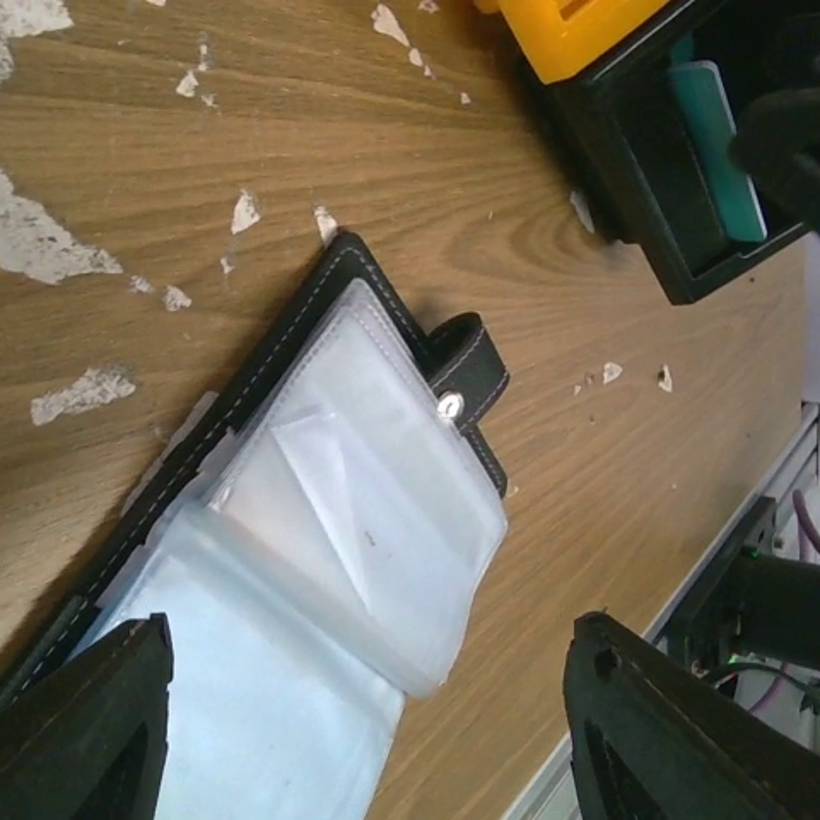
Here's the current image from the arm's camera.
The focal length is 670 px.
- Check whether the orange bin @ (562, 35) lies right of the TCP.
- yes
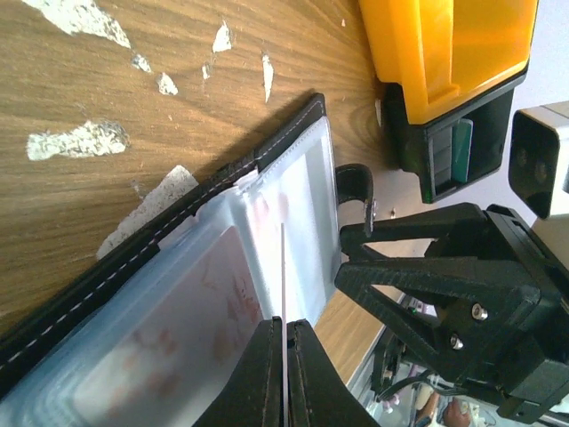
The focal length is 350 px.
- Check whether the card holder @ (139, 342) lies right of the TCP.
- no
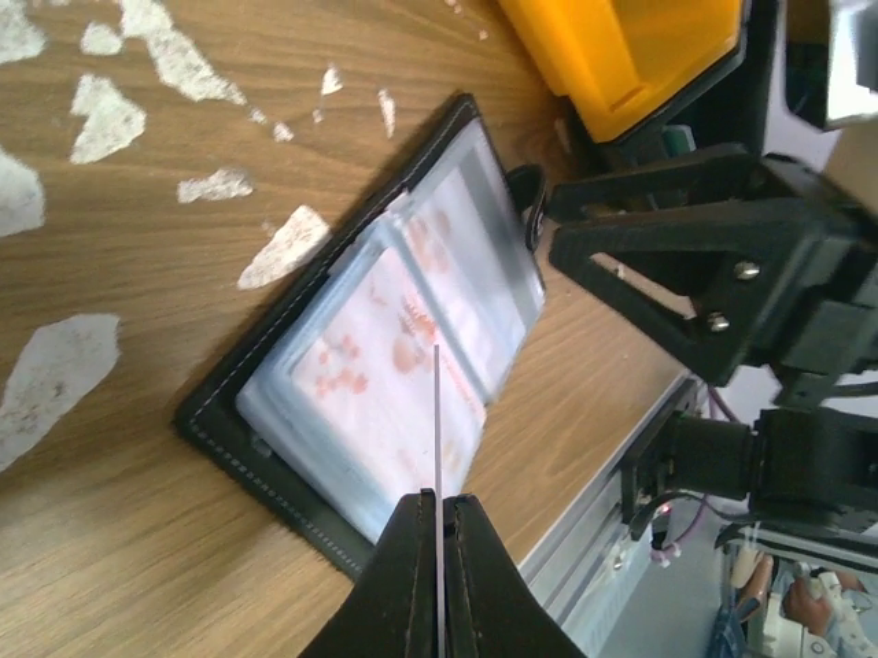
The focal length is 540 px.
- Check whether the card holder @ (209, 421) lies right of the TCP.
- no
